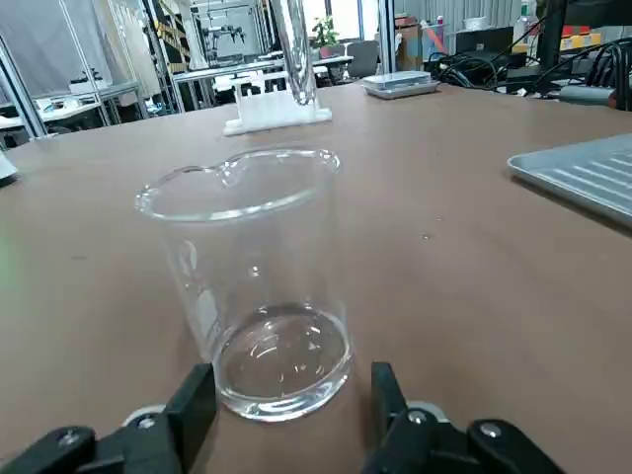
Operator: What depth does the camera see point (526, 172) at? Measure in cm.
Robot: It's roughly 34.3 centimetres from the lens.
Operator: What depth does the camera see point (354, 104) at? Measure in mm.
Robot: Depth: 920 millimetres.
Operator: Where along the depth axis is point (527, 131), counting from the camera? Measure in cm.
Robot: The camera is 50.6 centimetres from point (527, 131).
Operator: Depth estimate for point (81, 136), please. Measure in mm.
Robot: The camera is 1093 millimetres from point (81, 136).
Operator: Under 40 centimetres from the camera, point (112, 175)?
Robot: No.
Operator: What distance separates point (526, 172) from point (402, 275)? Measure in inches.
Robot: 7.2 inches or so.
